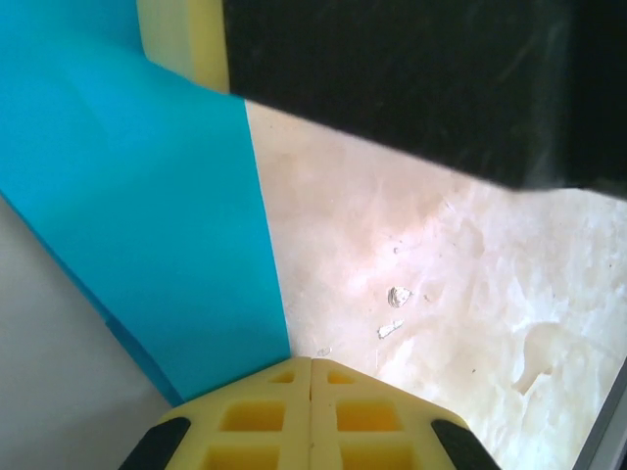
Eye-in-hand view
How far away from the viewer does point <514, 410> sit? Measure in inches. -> 6.3 inches
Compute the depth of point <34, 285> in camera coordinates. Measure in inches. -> 2.5 inches
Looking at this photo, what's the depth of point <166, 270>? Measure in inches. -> 3.0 inches
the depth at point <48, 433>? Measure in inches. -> 2.6 inches
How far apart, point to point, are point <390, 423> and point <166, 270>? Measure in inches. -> 2.0 inches
